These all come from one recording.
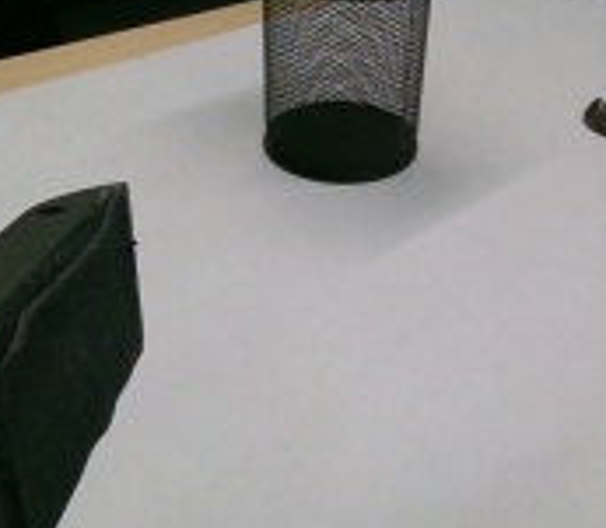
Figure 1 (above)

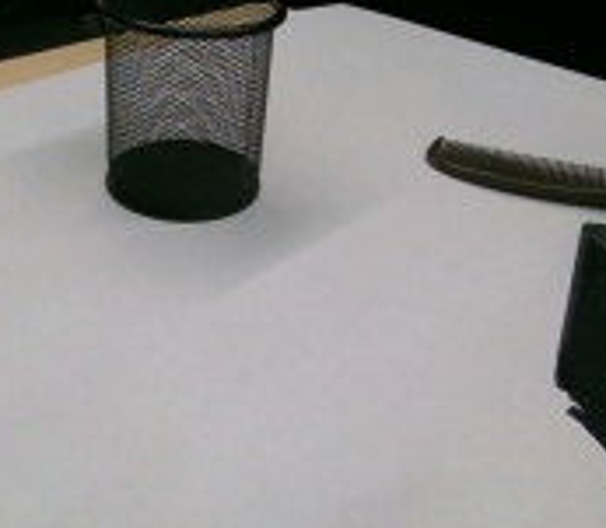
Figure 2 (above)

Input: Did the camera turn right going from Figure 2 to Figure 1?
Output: no
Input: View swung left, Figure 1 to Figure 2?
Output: no
